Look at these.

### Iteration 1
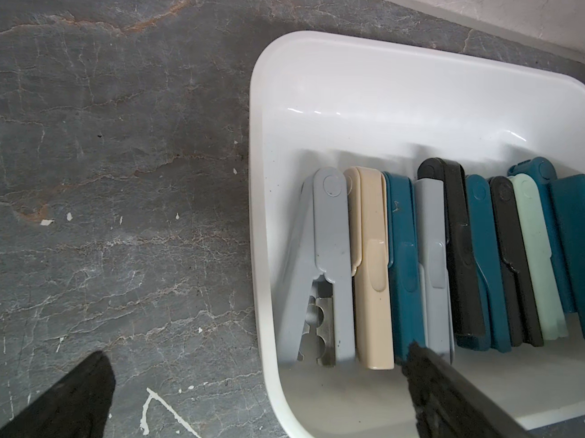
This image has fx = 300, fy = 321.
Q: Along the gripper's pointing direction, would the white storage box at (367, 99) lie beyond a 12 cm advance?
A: yep

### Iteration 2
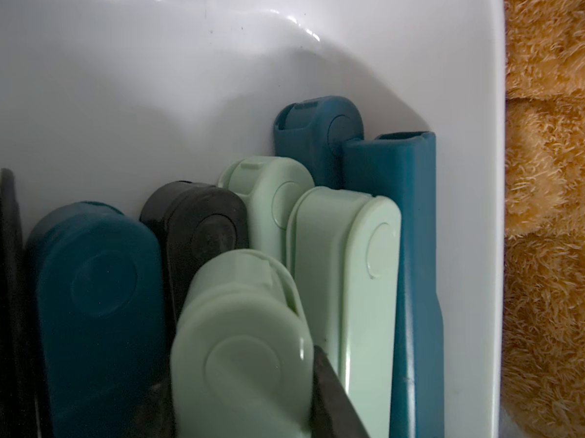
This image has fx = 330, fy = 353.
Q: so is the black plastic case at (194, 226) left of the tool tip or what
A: yep

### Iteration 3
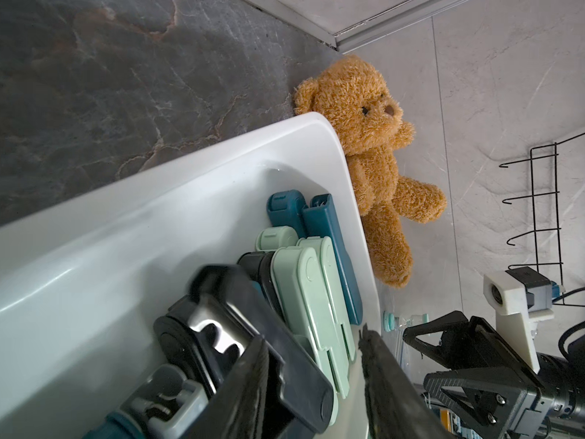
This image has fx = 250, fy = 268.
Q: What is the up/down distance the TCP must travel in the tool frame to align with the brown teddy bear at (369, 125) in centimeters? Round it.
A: up: 4 cm
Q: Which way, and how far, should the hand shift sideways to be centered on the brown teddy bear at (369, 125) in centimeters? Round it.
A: right: 7 cm
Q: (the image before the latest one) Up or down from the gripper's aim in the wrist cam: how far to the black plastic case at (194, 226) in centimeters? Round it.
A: up: 4 cm
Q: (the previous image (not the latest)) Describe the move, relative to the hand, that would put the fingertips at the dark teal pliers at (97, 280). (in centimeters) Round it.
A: left: 4 cm, up: 3 cm, back: 0 cm
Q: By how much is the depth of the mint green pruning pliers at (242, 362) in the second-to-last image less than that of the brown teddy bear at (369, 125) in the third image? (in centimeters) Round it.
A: 23 cm
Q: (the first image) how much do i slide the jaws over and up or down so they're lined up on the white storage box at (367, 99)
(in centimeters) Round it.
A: right: 10 cm, up: 4 cm
